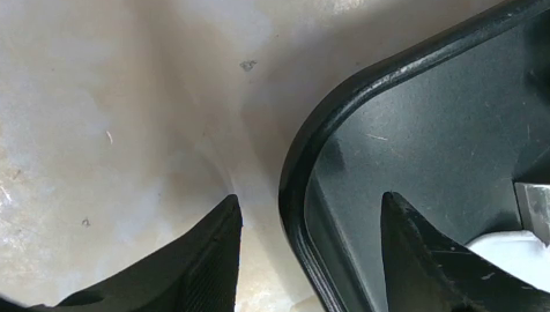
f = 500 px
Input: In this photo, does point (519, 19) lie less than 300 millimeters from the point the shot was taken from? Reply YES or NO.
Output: YES
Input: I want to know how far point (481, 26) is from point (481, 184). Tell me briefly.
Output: Best guess: 76 millimeters.
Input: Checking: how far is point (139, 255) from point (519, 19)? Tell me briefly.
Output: 127 millimeters or so.
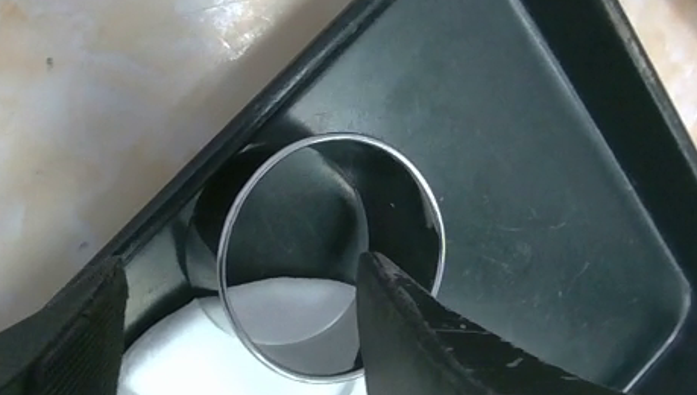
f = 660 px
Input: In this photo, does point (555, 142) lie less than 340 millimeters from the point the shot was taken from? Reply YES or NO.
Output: YES
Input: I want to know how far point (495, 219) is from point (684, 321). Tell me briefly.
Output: Best guess: 122 millimeters.
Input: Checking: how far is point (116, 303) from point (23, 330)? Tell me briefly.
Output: 29 millimeters or so.
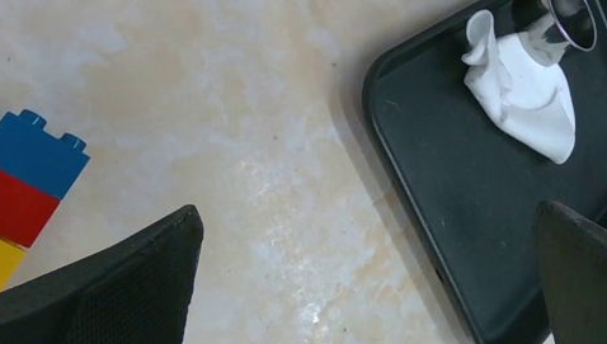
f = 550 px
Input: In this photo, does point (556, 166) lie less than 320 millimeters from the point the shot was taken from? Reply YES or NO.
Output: NO
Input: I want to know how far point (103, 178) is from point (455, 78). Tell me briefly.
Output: Best guess: 252 millimeters.
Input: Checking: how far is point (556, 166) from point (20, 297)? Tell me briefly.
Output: 443 millimeters or so.
